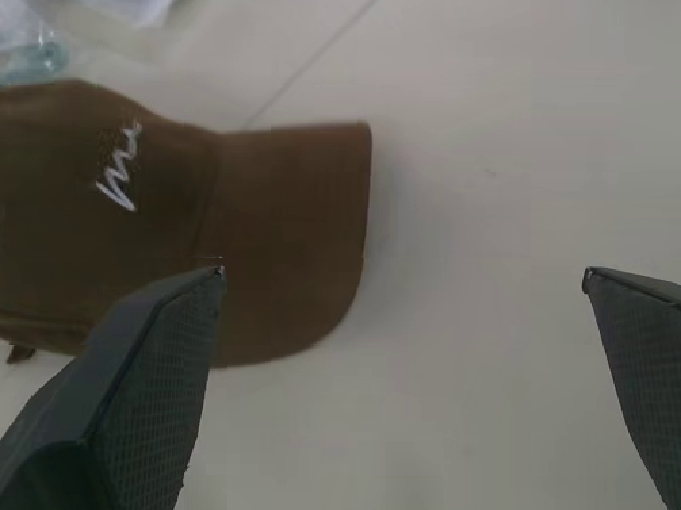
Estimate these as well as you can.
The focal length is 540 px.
the depth at the cap located at (129, 218)? Answer in inches. Return JSON.
Answer: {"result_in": 9.4}
Is point (198, 387) in excess of 2.1 inches from the lens? Return JSON.
Answer: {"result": true}
quick q: point (631, 317) farther from cam than point (210, 164)? Return JSON.
Answer: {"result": false}
Where along the depth axis is point (4, 222), counting from the camera? Answer in inches. Return JSON.
Answer: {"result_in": 8.2}
Tell me the distance from the viewpoint to point (104, 337). Answer in inches. Return JSON.
Answer: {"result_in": 2.8}
